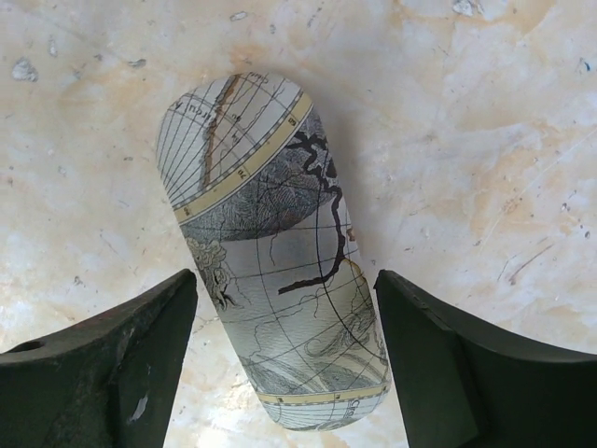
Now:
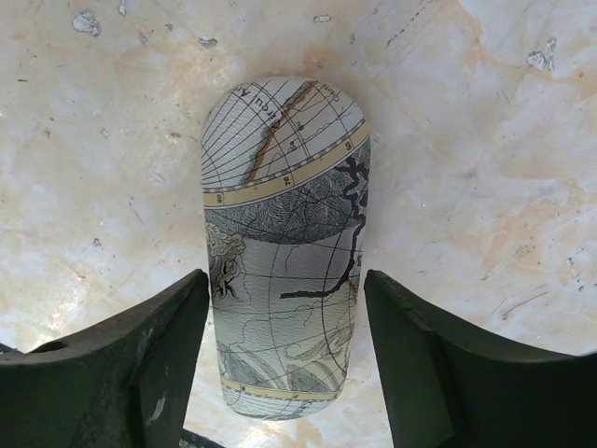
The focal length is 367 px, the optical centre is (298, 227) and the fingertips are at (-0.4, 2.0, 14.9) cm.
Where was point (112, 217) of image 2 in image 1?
[87, 253]
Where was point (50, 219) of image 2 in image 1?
[30, 266]
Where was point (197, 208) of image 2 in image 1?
[165, 226]
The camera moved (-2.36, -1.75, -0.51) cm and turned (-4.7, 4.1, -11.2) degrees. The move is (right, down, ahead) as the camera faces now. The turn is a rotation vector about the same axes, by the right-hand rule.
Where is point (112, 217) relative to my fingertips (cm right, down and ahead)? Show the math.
In image 1: (87, 253)
Lens distortion: small
With the camera's turn undone = (87, 253) rotated by (4.7, -4.1, 11.2) degrees = (52, 177)
Disparity in x = 52 - 112 = -60 px
Pixels from centre = 52 - 298 = -246 px
Depth = (focal length * move right - pixels from centre * move ahead) / disparity = (367 * (-2.36) - (-246) * (-0.51)) / (-60) = (-866.12 - 125.46) / (-60) = -991.58 / (-60) = 16.5 cm
Right of the camera = (x - centre x) * depth / focal length = (112 - 298) * 16.5 / 367 = -8.4 cm
Down from the camera = (y - centre y) * depth / focal length = (217 - 227) * 16.5 / 367 = -0.4 cm
From the fingertips = (right, down, depth) - fingertips = (-8.4, -0.4, 16.5) - (-0.4, 2.0, 14.9) = (-8.0, -2.4, 1.6) cm
Between the fingers? no
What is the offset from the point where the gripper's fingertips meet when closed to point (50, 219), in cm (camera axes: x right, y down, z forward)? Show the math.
In image 1: (30, 266)
Lens distortion: small
With the camera's turn undone = (30, 266) rotated by (4.7, -4.1, 11.2) degrees = (-12, 179)
Disparity in x = -12 - 50 = -62 px
Pixels from centre = -12 - 298 = -310 px
Depth = (focal length * move right - pixels from centre * move ahead) / disparity = (367 * (-2.36) - (-310) * (-0.51)) / (-62) = (-866.12 - 158.1) / (-62) = -1024.22 / (-62) = 16.5 cm
Right of the camera ≈ -11.3 cm
Down from the camera ≈ -0.3 cm
From the fingertips = (right, down, depth) - fingertips = (-11.3, -0.3, 16.5) - (-0.4, 2.0, 14.9) = (-10.9, -2.3, 1.6) cm
Between the fingers? no
